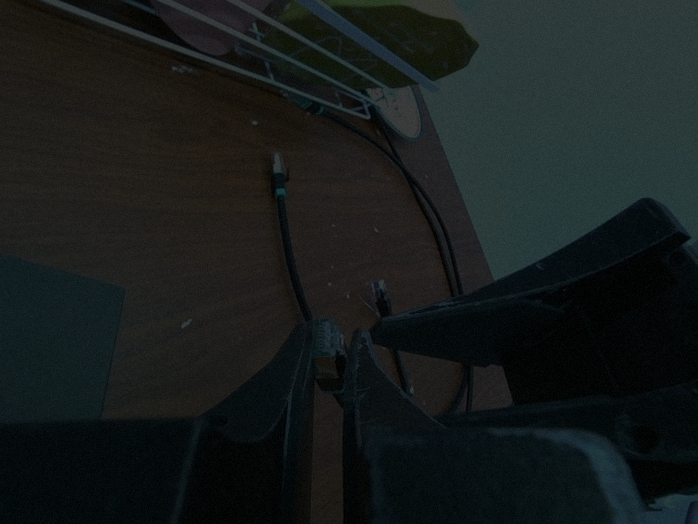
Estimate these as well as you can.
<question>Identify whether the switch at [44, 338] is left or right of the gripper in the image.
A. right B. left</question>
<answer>B. left</answer>
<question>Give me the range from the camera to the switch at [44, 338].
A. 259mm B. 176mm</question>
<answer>B. 176mm</answer>
